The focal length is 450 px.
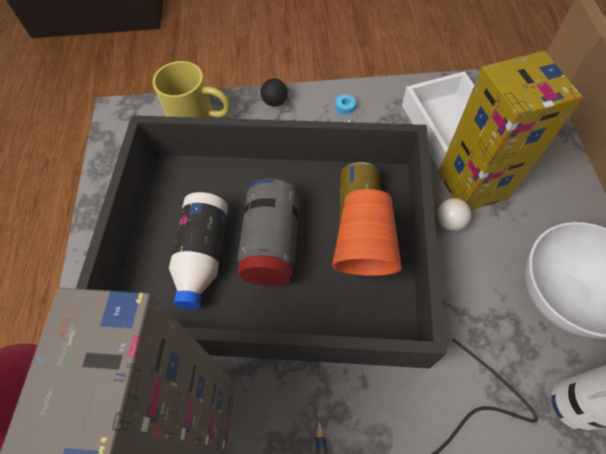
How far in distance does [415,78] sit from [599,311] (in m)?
0.434

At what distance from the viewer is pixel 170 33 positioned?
1.720 m

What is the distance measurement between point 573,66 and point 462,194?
0.287 metres

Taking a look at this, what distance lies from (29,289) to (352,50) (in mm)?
1317

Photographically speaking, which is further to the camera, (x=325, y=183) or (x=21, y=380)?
(x=325, y=183)

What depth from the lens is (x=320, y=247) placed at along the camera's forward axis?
0.590 m

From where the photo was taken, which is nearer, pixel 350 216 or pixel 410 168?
pixel 350 216

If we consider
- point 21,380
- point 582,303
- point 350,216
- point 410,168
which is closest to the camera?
point 21,380

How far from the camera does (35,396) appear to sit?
0.734 ft

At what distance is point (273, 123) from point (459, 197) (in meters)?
0.269

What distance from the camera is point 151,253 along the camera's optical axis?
592mm

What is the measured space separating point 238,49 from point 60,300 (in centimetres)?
158.9

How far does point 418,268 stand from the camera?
0.546m

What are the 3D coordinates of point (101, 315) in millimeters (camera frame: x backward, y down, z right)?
(-243, 48, -110)

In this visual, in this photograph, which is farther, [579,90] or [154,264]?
[579,90]

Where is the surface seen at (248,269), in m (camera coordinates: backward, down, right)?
(-0.518, 0.050, -0.064)

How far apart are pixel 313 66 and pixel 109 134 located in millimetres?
1075

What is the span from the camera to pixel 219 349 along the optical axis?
49.7cm

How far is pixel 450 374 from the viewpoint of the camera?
20.21 inches

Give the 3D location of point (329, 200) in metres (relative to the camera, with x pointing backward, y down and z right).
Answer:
(-0.624, -0.036, 0.036)

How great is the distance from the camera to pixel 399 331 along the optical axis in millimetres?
535

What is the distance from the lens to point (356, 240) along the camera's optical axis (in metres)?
0.465

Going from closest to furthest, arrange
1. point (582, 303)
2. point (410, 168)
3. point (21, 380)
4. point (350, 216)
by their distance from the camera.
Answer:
point (21, 380) < point (350, 216) < point (582, 303) < point (410, 168)
